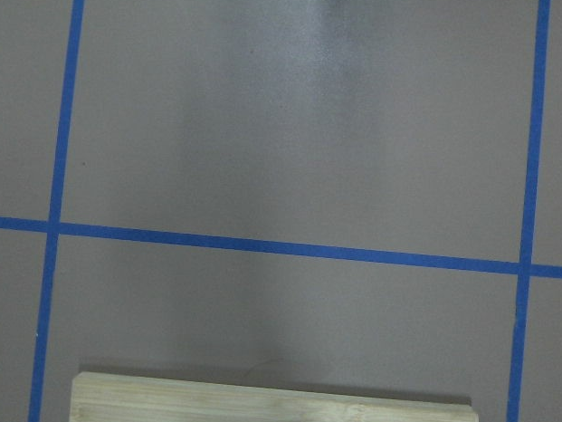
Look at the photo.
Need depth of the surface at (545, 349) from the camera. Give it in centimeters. Its depth is about 35.1 centimeters.
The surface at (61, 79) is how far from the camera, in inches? Approximately 14.3 inches.
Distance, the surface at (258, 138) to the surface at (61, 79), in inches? I get 7.1 inches.
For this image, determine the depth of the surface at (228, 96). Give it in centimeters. About 36.1 centimeters from the camera.
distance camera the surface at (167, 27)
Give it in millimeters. About 363 millimeters.
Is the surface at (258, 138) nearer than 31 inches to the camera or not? yes
